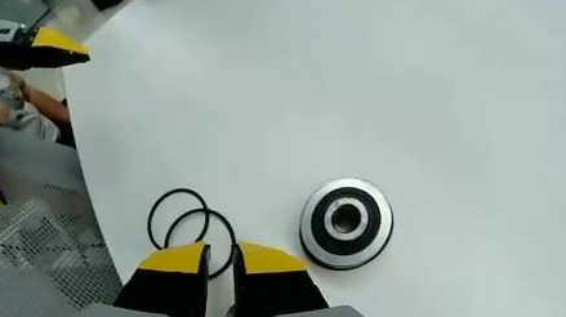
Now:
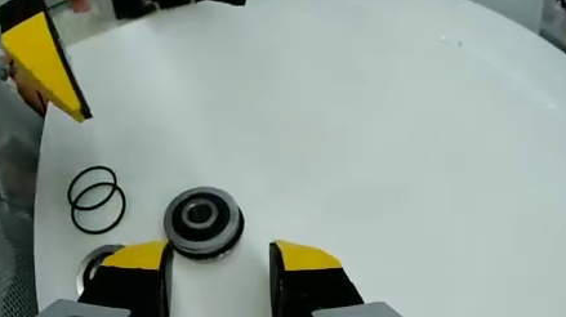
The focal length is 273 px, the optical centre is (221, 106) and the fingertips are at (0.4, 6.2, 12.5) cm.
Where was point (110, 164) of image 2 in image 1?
[180, 181]
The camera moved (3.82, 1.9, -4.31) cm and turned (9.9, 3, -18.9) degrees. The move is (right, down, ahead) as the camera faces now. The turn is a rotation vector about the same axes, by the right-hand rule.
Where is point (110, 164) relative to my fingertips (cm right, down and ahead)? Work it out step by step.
In image 1: (180, 181)
Lens distortion: small
With the camera's turn undone = (180, 181) rotated by (-9.9, -3, 18.9) degrees = (131, 214)
Shift in y = 214 - 164 = 50 px
Pixels from centre = 214 - 106 = 108 px
Depth = (focal length * move down - pixels from centre * move ahead) / shift = (273 * 1.9 - 108 * (-4.31)) / 50 = (518.7 - (-465.48)) / 50 = 984.18 / 50 = 19.7 cm
Right of the camera: about -8.7 cm
Down from the camera: about 4.5 cm
Offset = (right, down, depth) - fingertips = (-8.7, 4.5, 19.7) - (0.4, 6.2, 12.5) = (-9.1, -1.7, 7.2) cm
Between the fingers? no
